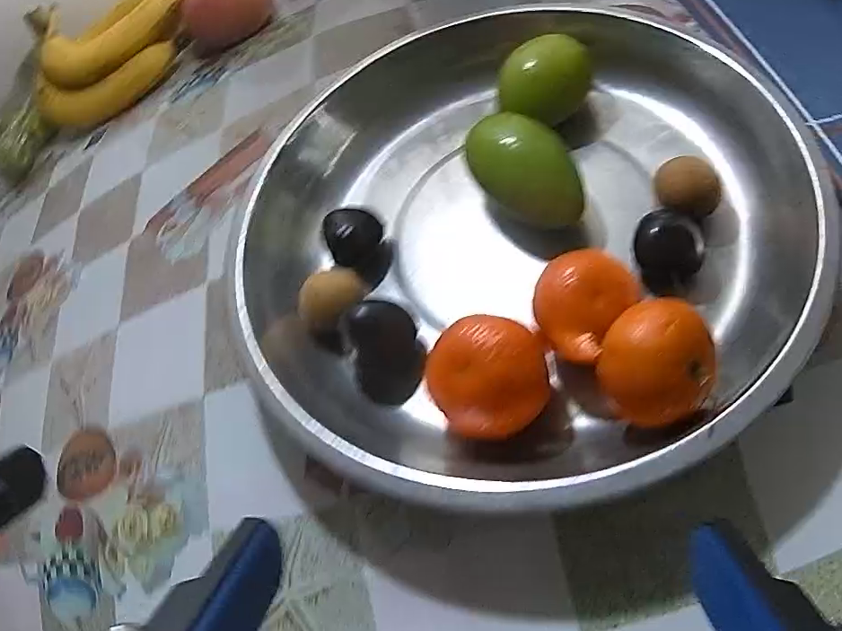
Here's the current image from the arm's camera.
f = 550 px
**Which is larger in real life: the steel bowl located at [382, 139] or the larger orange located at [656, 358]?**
The steel bowl

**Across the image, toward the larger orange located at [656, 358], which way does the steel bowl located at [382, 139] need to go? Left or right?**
Right

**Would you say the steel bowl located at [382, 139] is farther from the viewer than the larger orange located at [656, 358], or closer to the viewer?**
Farther

